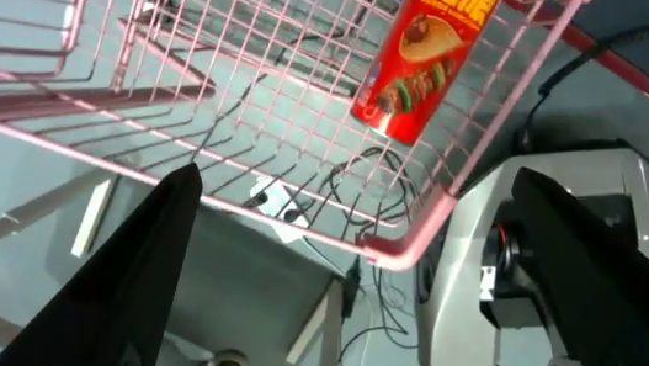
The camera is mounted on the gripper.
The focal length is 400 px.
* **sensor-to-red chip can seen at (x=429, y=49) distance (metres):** 0.326
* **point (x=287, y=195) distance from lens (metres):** 1.106
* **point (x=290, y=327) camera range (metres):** 1.303
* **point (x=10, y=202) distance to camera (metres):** 1.226
